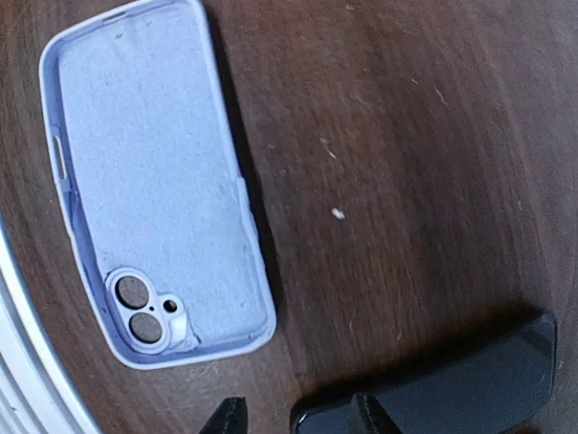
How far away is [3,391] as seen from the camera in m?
0.146

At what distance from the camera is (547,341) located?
5.87 inches

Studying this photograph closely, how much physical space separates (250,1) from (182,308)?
13.3 centimetres

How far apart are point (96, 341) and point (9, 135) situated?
0.108m

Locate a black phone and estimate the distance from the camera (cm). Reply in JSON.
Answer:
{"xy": [444, 399], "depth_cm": 15.0}

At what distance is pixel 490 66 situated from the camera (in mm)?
139

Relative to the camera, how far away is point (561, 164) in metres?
0.148

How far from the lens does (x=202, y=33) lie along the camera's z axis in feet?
0.420

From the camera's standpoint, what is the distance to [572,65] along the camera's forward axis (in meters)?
0.141

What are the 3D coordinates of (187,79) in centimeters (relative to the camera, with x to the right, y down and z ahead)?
(-4.1, -5.5, 13.2)

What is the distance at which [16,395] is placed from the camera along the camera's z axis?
0.482 feet

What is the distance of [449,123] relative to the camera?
0.142 meters

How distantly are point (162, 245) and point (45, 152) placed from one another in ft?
0.234

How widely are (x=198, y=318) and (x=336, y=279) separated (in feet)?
0.201

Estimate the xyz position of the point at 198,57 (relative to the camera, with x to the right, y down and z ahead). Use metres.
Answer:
(-0.037, -0.064, 0.131)

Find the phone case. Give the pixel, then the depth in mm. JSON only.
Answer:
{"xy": [151, 174], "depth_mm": 136}
